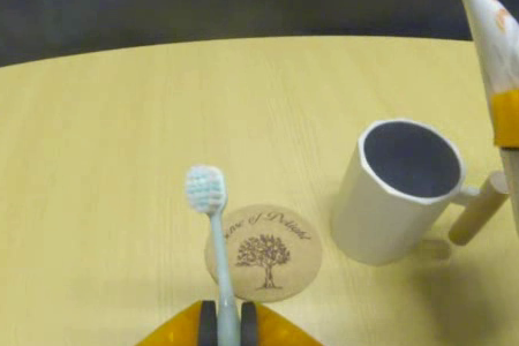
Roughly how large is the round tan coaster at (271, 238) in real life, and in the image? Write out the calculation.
Real size ≈ 7.6 cm
Edge pixels: (227, 259), (321, 244)
Size in the image = √((321 - 227)² + (259 - 244)²) = 95 px
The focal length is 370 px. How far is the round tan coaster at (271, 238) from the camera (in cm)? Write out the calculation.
Distance = focal length × real size / size in the image = 370 × 7.6 / 95 = 29.6 cm
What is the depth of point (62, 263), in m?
0.267
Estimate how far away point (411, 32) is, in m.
0.627
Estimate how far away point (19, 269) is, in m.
0.258
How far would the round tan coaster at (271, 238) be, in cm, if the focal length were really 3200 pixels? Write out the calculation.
Distance = focal length × real size / size in the image = 3200 × 7.6 / 95 = 256.0 cm
